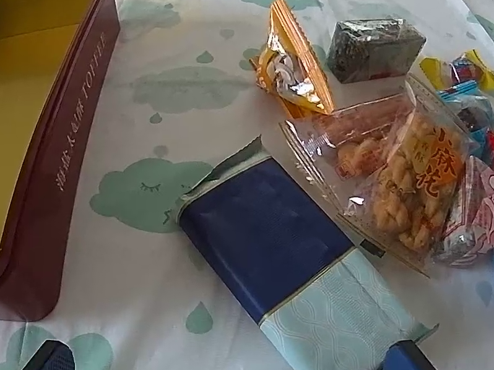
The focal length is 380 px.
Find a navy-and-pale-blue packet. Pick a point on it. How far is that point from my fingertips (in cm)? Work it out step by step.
Where the fingertips would meet: at (228, 334), depth ≈ 13.1 cm
Navy-and-pale-blue packet: at (309, 288), depth ≈ 15.1 cm
Forward = object depth - fingertip depth = 15.1 - 13.1 = 2.0 cm
Right of the fingertips ≈ 3.3 cm
Down from the fingertips ≈ -1.3 cm
Distance = √(forward² + right² + down²) = √(2.0² + 3.3² + (-1.3)²) = 4.1 cm
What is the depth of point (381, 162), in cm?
17.2
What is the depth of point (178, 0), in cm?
27.5
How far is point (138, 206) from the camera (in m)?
0.185
